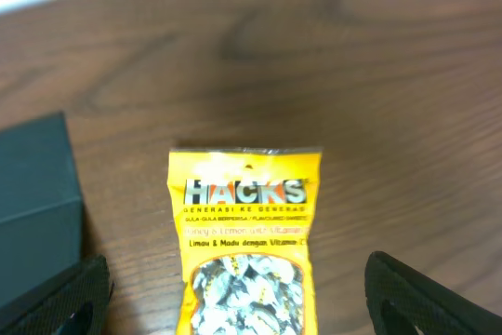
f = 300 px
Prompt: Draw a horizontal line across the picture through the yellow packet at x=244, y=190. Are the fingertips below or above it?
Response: below

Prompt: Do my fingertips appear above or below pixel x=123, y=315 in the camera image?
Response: above

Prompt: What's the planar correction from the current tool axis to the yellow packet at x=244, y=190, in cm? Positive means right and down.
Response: [1, 4]

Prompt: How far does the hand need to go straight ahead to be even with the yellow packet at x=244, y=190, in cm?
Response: 12

